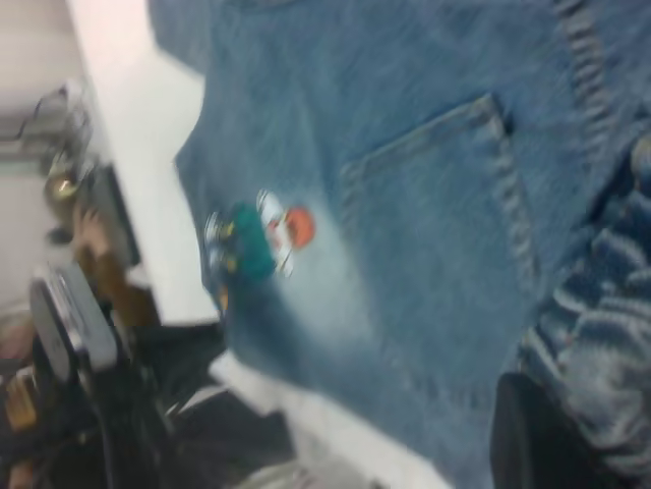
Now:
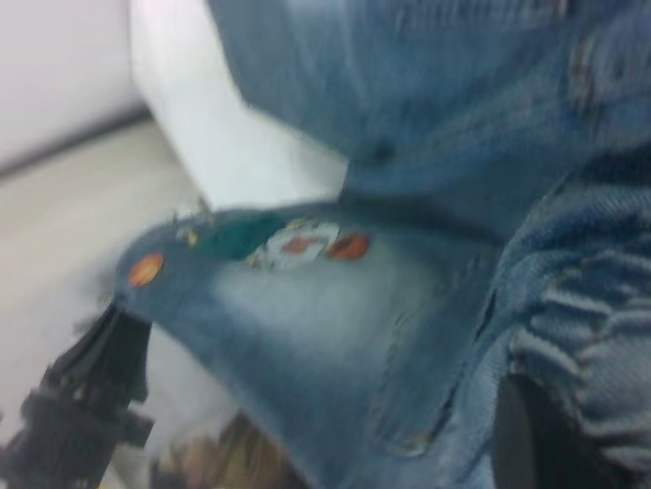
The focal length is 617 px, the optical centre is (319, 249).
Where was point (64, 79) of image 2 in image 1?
out of view
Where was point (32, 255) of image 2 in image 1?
out of view
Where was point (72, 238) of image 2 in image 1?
out of view
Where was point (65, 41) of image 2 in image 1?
out of view
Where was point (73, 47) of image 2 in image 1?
out of view
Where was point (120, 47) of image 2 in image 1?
out of view
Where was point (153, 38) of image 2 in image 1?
out of view
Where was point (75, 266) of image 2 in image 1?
out of view
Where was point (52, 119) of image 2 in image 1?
out of view
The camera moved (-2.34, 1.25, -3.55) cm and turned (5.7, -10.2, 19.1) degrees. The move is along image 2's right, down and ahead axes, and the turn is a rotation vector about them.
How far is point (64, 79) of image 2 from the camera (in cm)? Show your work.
Same point in image 1: out of view, so can't triangulate
Estimated depth ~ 80.0 cm
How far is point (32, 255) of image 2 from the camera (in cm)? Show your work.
Same point in image 1: out of view, so can't triangulate
Estimated depth ~ 94.4 cm
